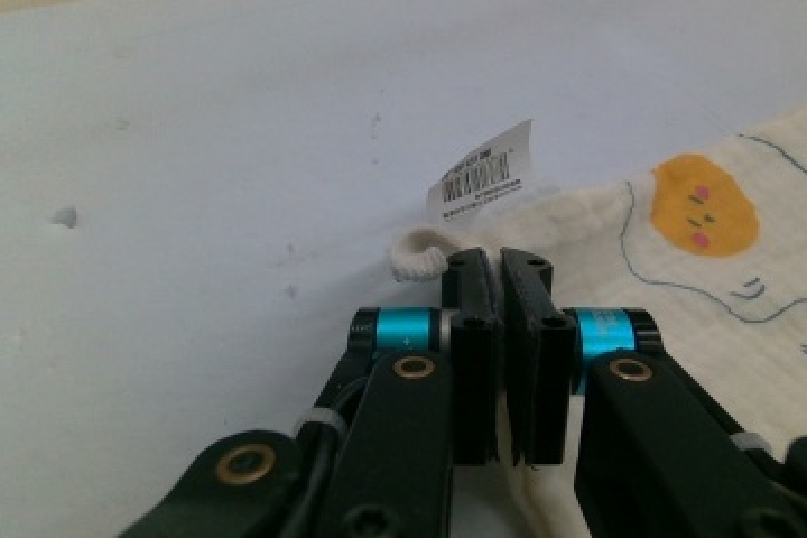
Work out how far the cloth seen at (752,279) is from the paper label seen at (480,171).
83 mm
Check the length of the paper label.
28 mm
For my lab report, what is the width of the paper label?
12 mm
